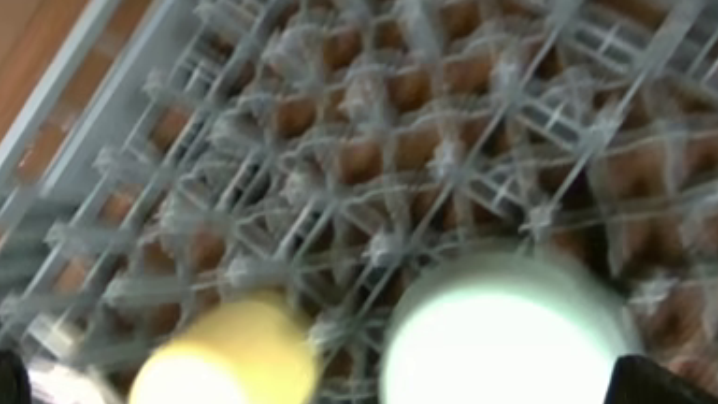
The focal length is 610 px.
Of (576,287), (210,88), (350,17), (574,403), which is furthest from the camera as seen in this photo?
(210,88)

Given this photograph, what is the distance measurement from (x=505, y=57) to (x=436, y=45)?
41mm

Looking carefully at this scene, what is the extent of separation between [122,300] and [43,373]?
0.064 metres

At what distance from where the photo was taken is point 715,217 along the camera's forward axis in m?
0.338

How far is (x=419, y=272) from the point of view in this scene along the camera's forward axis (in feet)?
1.195

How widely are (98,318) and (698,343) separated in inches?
14.30

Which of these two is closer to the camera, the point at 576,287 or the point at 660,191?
the point at 576,287

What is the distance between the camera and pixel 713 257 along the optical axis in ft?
1.104

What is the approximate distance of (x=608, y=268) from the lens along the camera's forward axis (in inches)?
13.48

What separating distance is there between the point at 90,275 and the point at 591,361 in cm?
32.4

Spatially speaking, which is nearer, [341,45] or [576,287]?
[576,287]

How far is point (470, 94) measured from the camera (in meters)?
0.369

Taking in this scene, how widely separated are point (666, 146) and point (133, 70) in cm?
32.2

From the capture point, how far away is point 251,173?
39.6 cm

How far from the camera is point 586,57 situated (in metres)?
0.354

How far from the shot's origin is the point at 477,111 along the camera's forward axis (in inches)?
14.27

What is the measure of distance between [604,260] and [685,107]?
3.74 inches

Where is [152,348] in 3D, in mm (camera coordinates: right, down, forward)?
(-135, 95, 394)

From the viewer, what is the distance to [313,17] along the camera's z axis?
394 mm

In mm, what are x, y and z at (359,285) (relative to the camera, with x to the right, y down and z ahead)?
(0, 49, 371)

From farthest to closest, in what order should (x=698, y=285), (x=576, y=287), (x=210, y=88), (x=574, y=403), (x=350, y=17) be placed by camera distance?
(x=210, y=88), (x=350, y=17), (x=698, y=285), (x=576, y=287), (x=574, y=403)

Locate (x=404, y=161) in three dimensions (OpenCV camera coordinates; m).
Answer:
(0.027, -0.025, 0.374)
